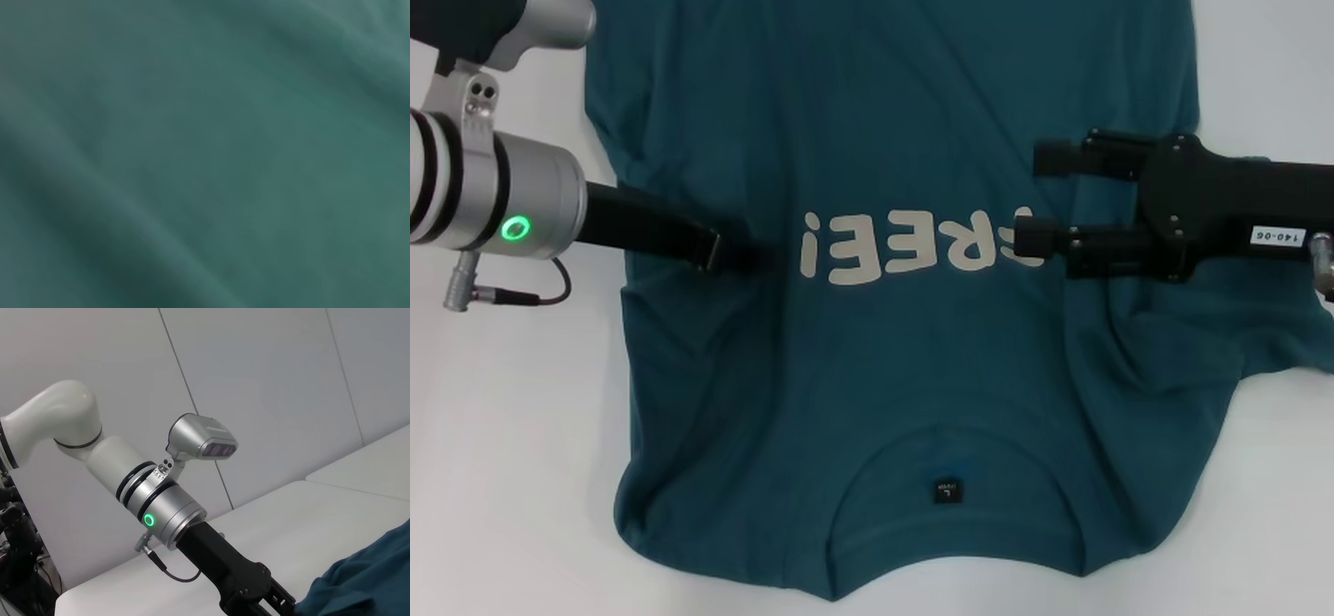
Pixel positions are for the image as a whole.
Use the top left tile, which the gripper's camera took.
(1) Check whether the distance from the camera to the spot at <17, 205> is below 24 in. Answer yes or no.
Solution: Yes
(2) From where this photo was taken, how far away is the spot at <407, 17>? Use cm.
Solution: Its depth is about 38.2 cm.
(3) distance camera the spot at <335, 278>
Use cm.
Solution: About 28.4 cm from the camera.
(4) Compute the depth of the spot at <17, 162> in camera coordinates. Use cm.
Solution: Its depth is about 27.5 cm.
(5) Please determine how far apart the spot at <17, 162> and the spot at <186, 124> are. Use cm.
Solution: 5.9 cm
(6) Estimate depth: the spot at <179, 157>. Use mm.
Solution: Close to 298 mm.
